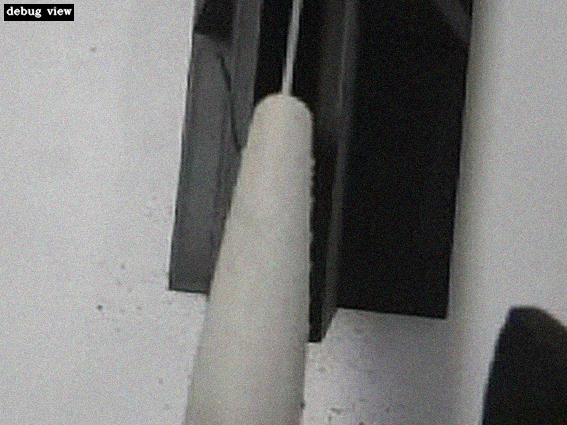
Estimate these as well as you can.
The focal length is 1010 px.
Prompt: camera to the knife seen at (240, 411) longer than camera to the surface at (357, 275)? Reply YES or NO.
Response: NO.

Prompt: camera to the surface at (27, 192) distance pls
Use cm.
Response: The range from the camera to the surface at (27, 192) is 29.6 cm.

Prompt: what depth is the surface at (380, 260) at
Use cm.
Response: The camera's distance to the surface at (380, 260) comes out to 28.3 cm.

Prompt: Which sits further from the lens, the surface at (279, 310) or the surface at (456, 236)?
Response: Of the surface at (456, 236) and the surface at (279, 310), the more distant from the viewpoint is the surface at (456, 236).

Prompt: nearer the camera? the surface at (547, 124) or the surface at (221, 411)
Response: Of the surface at (547, 124) and the surface at (221, 411), the camera is closer to the surface at (221, 411).

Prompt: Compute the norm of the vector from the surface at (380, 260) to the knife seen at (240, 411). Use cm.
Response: A straight line from the surface at (380, 260) to the knife seen at (240, 411) would be 14.5 cm long.

